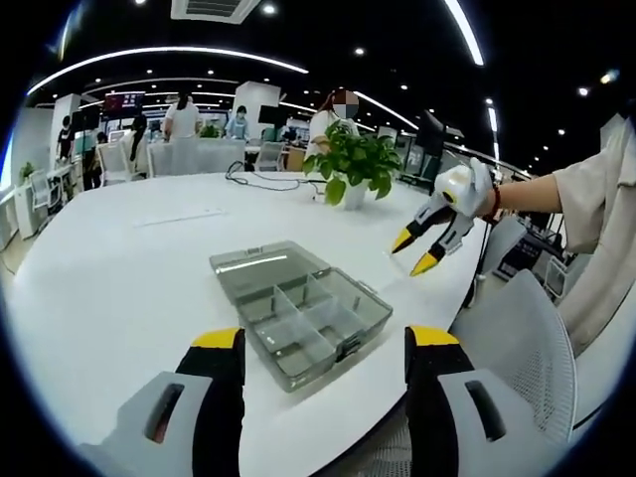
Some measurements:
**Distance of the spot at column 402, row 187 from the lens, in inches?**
71.9in

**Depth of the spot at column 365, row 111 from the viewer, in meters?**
5.311m

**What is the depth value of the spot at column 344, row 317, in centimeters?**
24.1cm

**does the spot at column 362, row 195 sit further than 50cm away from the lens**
yes

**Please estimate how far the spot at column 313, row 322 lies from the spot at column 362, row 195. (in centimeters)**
61.0cm

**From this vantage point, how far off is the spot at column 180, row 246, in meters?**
0.356m

